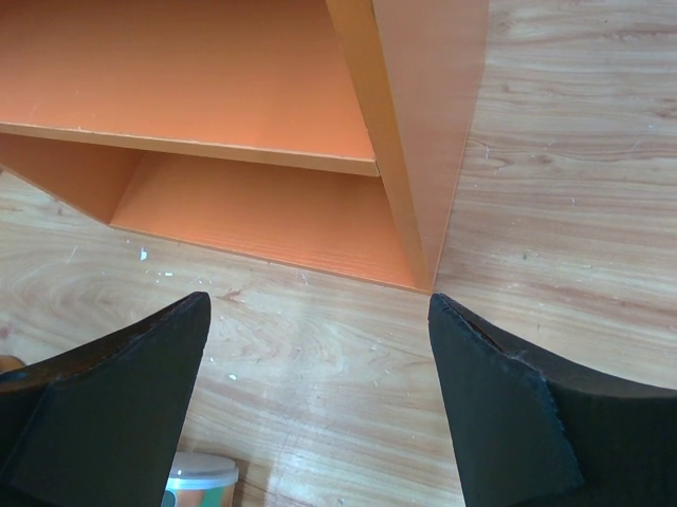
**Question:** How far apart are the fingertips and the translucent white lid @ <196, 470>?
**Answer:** 19.1 cm

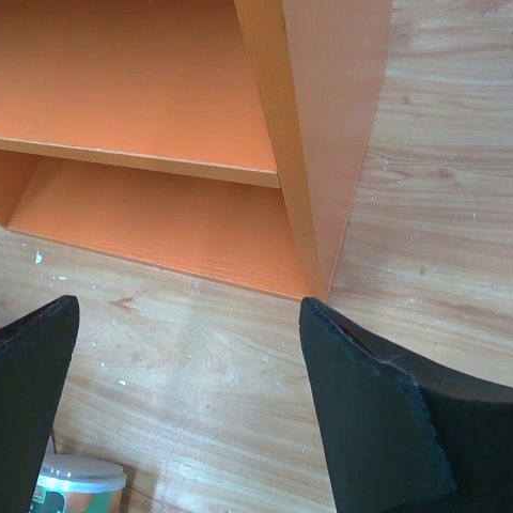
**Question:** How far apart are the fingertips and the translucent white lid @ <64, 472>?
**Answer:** 19.6 cm

